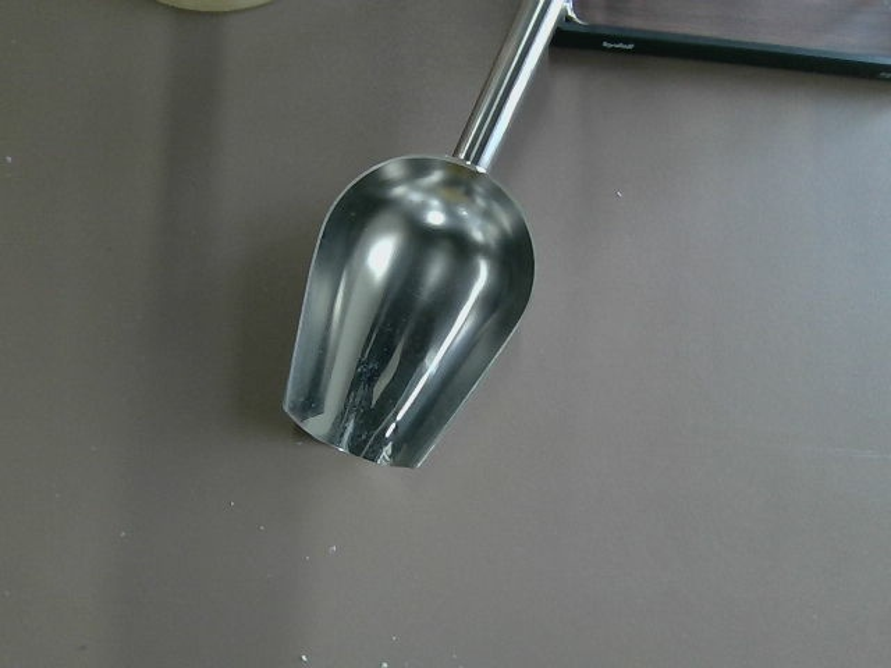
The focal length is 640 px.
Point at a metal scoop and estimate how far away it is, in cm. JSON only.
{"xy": [422, 270], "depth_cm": 29.3}
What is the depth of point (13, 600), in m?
0.310
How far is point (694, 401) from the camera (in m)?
0.329
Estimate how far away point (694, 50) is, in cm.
32.7
